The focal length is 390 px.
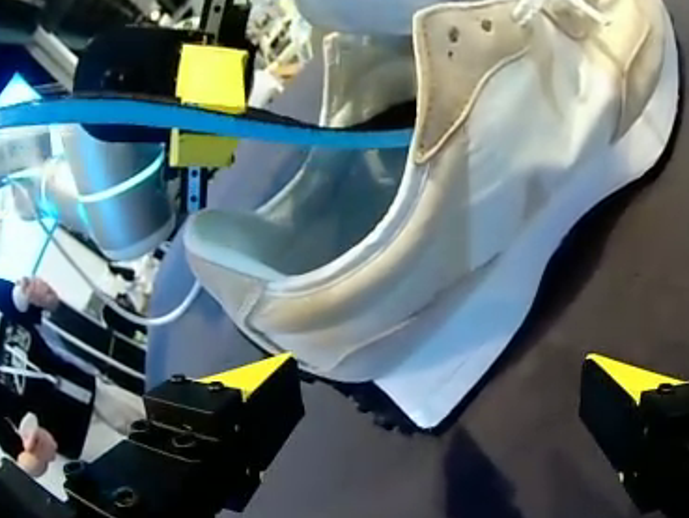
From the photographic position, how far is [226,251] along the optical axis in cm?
13.3

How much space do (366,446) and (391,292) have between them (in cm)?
10.7

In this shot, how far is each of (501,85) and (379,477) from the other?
0.586 ft

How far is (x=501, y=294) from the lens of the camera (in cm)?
14.3

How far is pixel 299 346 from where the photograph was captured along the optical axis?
0.136m

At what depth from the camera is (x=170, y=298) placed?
0.634 metres

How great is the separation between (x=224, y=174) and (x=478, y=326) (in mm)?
734

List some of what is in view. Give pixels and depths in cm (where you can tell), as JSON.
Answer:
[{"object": "shoe", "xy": [510, 133], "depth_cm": 11.6}, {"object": "insole", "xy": [269, 129]}]

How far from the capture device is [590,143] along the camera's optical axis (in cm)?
12.6

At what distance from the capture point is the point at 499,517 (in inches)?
4.76

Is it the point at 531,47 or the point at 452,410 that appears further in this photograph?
the point at 452,410

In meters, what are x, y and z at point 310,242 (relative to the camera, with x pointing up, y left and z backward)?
(0.007, 0.015, -0.178)

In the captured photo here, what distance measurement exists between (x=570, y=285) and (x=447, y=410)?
2.96 inches

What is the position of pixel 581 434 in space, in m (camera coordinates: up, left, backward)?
(-0.067, -0.080, -0.113)

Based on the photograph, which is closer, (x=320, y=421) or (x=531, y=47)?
(x=531, y=47)

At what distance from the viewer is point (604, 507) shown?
0.306ft

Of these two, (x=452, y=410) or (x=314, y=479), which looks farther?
(x=314, y=479)

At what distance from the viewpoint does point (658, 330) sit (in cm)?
10.7
